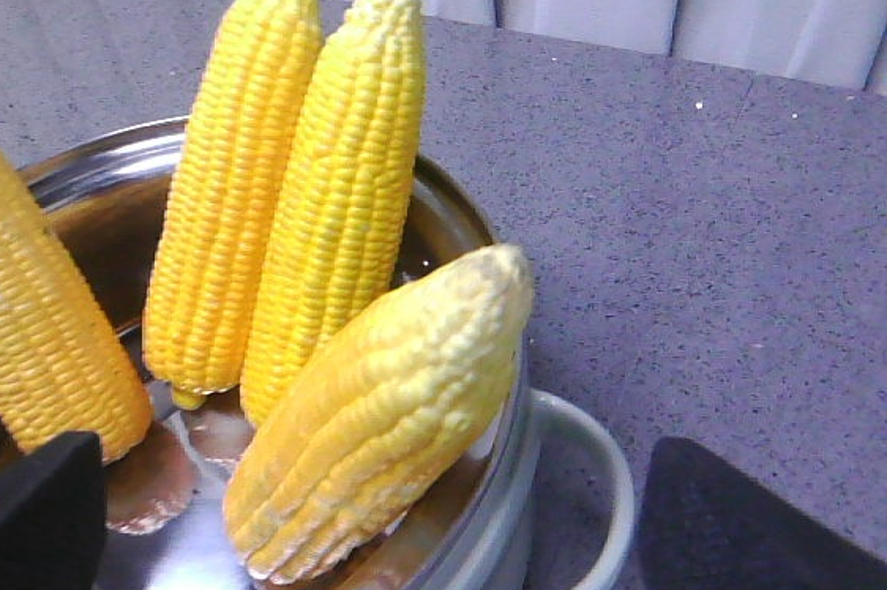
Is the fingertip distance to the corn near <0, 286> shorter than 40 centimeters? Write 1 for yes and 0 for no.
1
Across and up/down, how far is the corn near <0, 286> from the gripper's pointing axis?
left by 13.1 centimeters, then down by 2.3 centimeters
